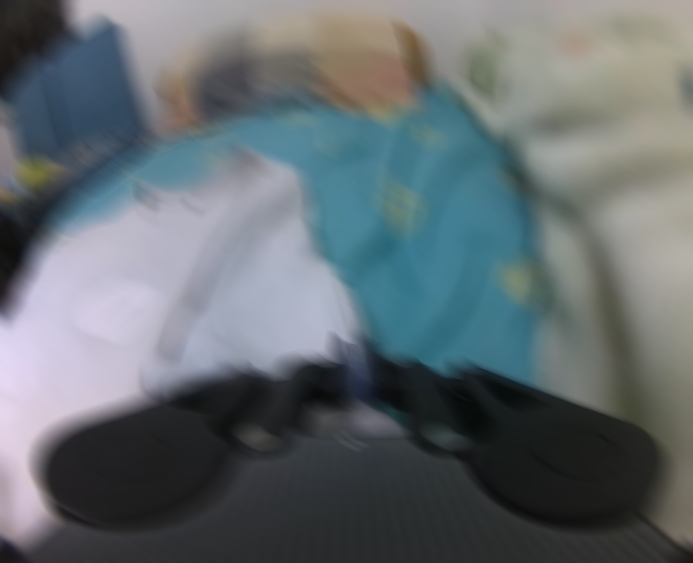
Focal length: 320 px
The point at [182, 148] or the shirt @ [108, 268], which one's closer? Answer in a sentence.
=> Between the shirt @ [108, 268] and the point at [182, 148], the lens is nearest to the shirt @ [108, 268].
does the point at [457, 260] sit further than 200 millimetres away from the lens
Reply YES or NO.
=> YES.
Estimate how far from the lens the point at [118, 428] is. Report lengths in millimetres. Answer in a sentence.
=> In this image, the depth of the point at [118, 428] is roughly 46 millimetres.
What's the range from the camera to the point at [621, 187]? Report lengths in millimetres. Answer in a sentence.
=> The point at [621, 187] sits 111 millimetres from the camera.
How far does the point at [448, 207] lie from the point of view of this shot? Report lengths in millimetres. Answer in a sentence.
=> Judging by eye, the point at [448, 207] is 331 millimetres from the camera.
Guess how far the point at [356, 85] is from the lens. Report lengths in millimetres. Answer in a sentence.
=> The camera sees the point at [356, 85] at a depth of 690 millimetres.
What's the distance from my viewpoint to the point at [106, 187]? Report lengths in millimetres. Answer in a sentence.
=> In this image, the depth of the point at [106, 187] is roughly 546 millimetres.
